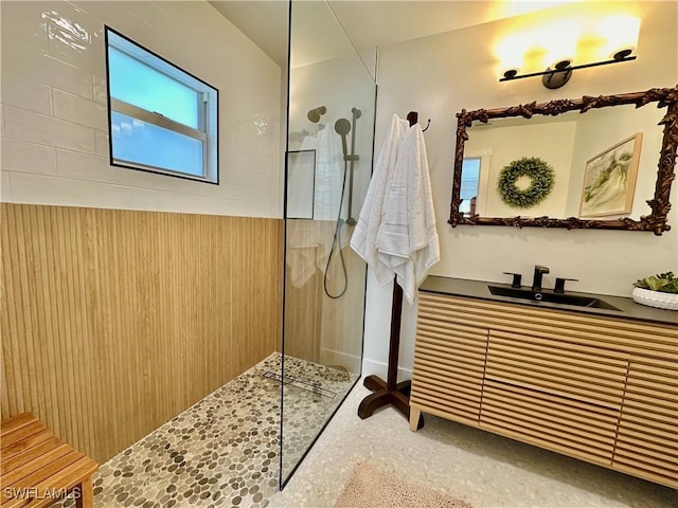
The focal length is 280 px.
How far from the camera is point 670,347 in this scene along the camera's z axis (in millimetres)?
1189

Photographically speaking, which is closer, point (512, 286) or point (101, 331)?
point (101, 331)

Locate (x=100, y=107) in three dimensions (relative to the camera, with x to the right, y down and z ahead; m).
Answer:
(-1.07, -0.66, 1.26)

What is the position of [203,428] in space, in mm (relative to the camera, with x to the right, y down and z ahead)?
(-800, 1032, 1663)

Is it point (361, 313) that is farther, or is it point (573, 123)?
point (361, 313)

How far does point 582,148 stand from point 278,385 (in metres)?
2.52

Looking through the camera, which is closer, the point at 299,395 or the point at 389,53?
the point at 299,395

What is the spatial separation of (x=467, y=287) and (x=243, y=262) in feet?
5.22

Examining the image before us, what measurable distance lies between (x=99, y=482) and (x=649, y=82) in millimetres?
3387

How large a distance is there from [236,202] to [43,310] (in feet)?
3.99

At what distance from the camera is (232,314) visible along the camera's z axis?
210 centimetres

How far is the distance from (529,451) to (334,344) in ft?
4.15

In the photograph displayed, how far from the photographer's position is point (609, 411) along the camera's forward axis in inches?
51.2

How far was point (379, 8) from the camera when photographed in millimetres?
1691

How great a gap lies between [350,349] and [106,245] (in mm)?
1627

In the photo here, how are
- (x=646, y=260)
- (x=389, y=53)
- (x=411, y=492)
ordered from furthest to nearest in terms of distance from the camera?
(x=389, y=53) → (x=646, y=260) → (x=411, y=492)

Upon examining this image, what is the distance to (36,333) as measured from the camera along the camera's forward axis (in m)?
1.13

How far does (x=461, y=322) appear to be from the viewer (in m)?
1.53

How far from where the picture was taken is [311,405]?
65.8 inches

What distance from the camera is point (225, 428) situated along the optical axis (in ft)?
5.50

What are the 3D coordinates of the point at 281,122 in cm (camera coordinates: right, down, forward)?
(-51, -117, 248)

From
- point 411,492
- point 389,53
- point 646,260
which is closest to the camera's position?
point 411,492

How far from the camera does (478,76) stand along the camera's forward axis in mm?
1819
